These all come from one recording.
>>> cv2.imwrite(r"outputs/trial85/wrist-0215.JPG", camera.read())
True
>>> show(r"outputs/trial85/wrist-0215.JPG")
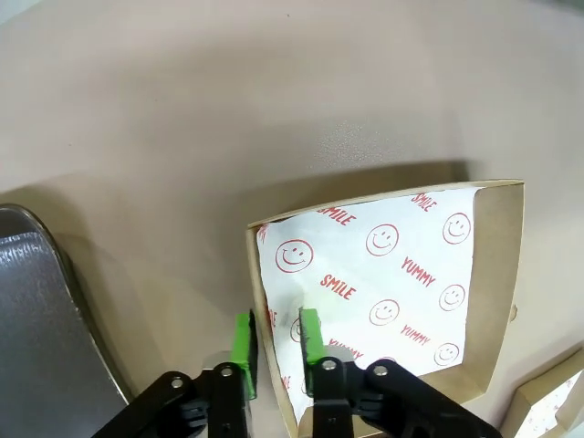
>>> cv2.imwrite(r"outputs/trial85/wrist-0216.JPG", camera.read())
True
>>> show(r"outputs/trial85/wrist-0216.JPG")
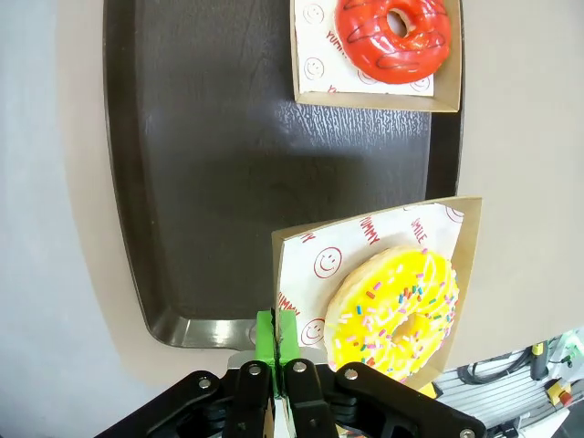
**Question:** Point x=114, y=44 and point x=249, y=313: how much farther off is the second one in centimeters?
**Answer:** Around 11.6 centimetres, I think.

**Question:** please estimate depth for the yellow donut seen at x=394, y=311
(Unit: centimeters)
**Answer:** About 16.4 centimetres.

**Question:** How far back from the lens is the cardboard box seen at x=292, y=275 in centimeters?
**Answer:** Approximately 14.7 centimetres.

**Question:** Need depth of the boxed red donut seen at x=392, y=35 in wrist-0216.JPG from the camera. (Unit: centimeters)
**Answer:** Maybe 19.9 centimetres.

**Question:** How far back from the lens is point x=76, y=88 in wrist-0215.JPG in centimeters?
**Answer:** Maybe 12.8 centimetres.

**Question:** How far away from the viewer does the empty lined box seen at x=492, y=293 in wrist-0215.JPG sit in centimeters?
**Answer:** Somewhere near 16.3 centimetres.

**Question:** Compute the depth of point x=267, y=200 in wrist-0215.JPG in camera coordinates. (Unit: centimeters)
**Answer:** It's 15.5 centimetres away.

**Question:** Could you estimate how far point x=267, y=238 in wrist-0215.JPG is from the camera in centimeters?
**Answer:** Estimated at 15.1 centimetres.

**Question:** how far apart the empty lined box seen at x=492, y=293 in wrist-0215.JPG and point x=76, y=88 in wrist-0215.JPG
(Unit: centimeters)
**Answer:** They're about 24.7 centimetres apart.

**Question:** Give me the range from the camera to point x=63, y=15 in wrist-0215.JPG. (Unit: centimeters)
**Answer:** 11.5 centimetres from the camera.

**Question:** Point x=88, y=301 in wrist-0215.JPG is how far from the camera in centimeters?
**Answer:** About 16.0 centimetres.

